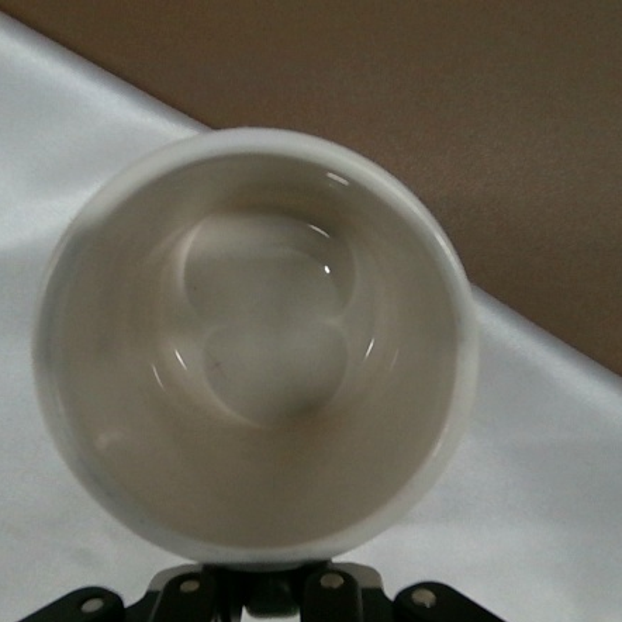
The white mug has a width of 11.1 cm.
The cloth lies at roughly 21.6 cm from the camera.
